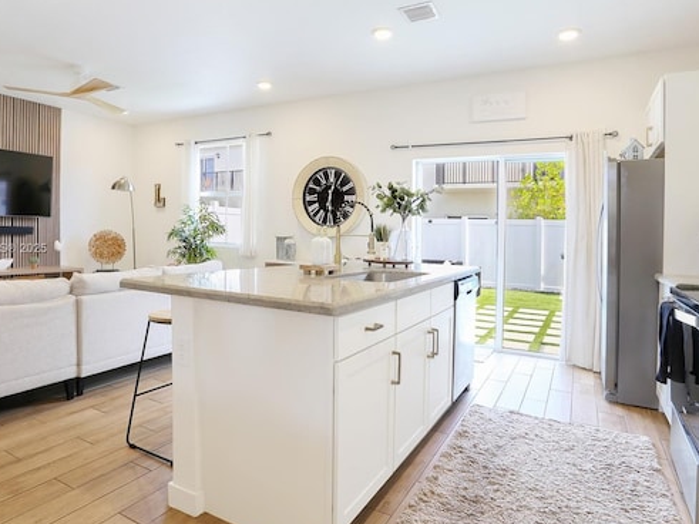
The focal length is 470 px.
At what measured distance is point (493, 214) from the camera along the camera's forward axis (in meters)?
4.89

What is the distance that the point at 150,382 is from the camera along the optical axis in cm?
353

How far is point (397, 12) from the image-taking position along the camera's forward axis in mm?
3287

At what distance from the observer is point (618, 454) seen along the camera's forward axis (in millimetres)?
2616

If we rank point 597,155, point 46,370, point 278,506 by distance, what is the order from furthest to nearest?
1. point 597,155
2. point 46,370
3. point 278,506

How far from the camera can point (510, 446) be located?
2.69 meters

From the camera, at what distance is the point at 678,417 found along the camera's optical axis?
2361 millimetres

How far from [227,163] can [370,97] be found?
2.26 metres

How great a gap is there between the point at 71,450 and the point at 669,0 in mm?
4605

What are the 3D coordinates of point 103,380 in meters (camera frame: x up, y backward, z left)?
(-0.92, -3.53, 1.92)

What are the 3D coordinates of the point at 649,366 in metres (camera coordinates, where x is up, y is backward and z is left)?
(-0.71, -3.33, -2.04)

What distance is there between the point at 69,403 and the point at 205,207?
3.55 meters

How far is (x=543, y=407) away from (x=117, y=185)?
5.03 metres

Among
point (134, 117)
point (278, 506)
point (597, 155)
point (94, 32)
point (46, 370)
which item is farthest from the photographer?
point (134, 117)

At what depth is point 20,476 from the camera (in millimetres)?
2176

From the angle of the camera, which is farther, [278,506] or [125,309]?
[125,309]

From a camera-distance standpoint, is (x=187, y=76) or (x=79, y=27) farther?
(x=187, y=76)

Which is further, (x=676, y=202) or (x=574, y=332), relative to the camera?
(x=574, y=332)

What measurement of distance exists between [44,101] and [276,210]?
10.4ft

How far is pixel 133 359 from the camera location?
137 inches

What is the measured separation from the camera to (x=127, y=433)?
2548 mm

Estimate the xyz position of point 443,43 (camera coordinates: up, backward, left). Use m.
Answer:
(1.80, -3.84, -0.77)

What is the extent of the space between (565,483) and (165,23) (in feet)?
12.9
